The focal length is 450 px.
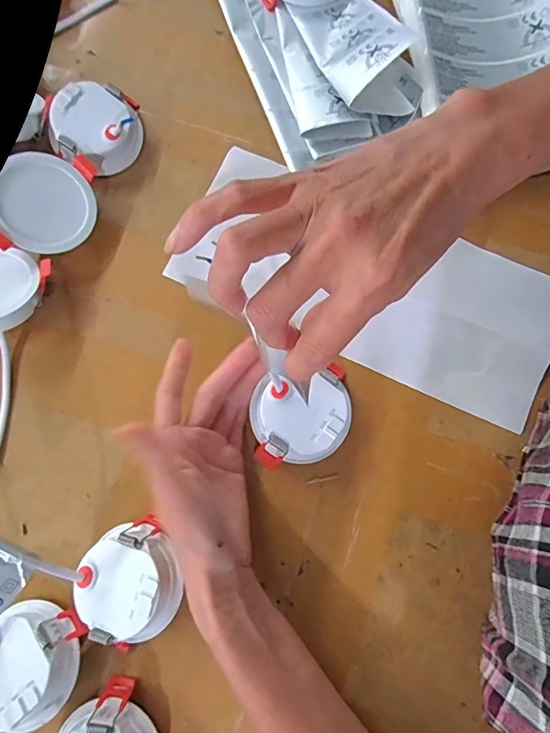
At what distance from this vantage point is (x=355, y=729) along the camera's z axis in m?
0.26

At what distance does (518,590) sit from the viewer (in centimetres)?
21.3

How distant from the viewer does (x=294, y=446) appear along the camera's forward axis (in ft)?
0.99

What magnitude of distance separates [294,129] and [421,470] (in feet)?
0.95

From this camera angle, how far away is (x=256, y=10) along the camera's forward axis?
1.311ft

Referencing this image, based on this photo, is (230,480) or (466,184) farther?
(230,480)

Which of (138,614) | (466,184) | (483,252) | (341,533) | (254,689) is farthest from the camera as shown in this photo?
(483,252)

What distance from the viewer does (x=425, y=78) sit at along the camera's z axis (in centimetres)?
34.8

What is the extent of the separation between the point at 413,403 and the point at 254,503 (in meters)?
0.14

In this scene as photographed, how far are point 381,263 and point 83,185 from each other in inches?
10.77

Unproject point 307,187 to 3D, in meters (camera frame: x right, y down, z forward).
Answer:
(0.014, -0.075, 0.186)

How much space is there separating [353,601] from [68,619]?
192mm

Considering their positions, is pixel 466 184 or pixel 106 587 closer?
pixel 466 184

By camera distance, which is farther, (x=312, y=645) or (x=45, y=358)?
(x=45, y=358)

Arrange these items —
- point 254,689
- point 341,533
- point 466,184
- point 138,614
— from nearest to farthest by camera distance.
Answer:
point 466,184, point 254,689, point 138,614, point 341,533

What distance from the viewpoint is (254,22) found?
396 millimetres

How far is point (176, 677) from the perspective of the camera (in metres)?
0.30

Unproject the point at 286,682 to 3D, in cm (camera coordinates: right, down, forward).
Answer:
(0.7, 17.8, 25.1)

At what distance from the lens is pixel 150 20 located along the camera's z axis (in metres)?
0.41

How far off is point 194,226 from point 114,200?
0.22 m

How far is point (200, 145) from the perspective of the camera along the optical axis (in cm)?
38.1

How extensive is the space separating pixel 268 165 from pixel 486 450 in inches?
11.14

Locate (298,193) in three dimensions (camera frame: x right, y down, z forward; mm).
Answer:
(10, -72, 184)
